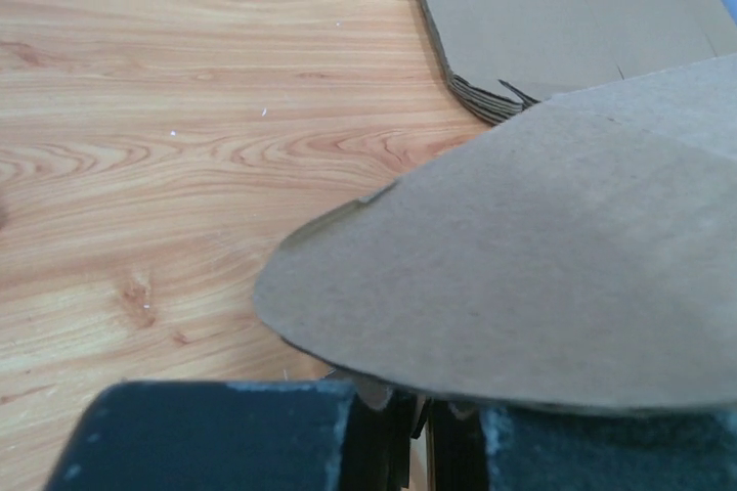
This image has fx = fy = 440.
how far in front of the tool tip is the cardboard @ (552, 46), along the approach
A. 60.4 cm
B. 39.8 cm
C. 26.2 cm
B
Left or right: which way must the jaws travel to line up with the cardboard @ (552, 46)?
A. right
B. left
A
